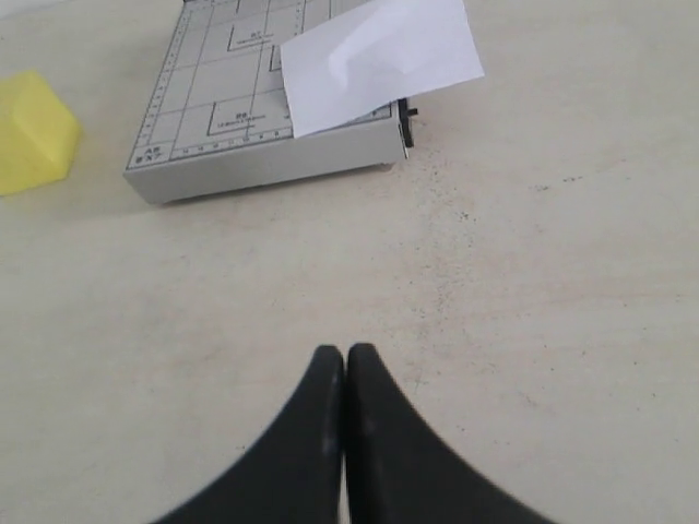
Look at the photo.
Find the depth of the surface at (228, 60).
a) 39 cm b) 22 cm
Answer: a)
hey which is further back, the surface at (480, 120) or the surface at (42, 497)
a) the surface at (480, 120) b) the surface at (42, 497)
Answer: a)
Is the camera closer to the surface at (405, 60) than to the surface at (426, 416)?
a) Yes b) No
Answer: b)
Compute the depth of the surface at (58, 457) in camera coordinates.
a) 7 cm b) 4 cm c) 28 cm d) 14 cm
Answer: c)
